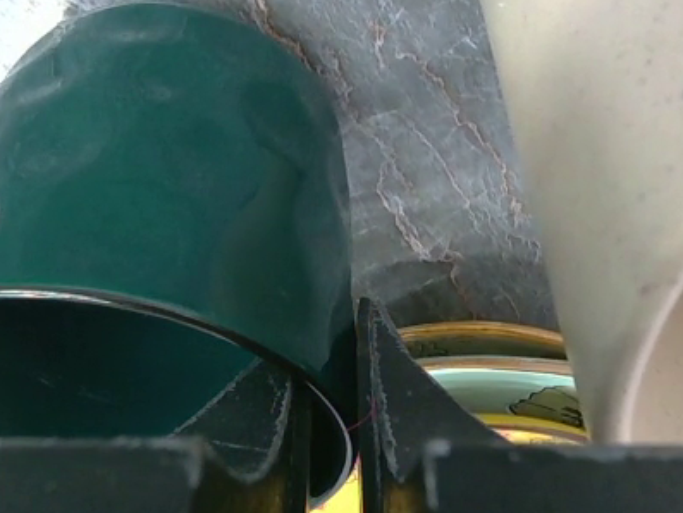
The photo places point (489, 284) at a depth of 21.6 centimeters.
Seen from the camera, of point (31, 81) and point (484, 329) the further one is point (484, 329).
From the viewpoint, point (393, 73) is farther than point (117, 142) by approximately 6.7 centimeters.
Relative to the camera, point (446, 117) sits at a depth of 17.9 centimeters.
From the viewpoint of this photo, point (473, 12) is 16.1 centimeters away.
